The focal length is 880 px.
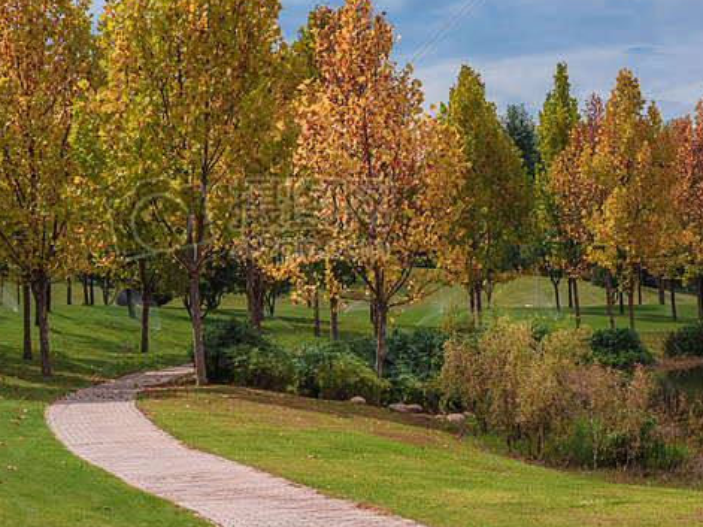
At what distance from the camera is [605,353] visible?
135 feet

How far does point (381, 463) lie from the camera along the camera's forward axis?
1625cm

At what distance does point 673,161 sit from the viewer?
156 ft

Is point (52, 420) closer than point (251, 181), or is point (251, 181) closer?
point (52, 420)

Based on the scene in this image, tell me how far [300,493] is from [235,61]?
13.8m

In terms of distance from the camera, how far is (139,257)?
32.7m

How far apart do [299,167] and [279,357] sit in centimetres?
595

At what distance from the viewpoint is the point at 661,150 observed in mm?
46873

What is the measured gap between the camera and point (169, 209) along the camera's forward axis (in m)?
25.4

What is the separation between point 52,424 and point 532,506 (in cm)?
1078

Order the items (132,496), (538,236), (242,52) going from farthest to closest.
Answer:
(538,236)
(242,52)
(132,496)

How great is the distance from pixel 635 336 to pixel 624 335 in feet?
1.58

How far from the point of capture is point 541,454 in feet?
68.5

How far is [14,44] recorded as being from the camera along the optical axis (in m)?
25.5

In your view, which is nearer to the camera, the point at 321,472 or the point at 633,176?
the point at 321,472

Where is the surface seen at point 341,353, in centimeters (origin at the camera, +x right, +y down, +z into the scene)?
(-35, 273, 2728)

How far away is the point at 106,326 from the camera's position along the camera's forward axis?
44.6m

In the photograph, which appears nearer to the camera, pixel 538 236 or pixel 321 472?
pixel 321 472

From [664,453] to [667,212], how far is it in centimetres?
2775

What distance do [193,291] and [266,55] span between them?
719 centimetres

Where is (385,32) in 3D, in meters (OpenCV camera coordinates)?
(0.95, -6.51, 24.69)

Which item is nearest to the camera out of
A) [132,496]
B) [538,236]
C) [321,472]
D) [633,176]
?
[132,496]

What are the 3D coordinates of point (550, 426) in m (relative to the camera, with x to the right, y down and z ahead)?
(4.51, 3.72, 21.10)
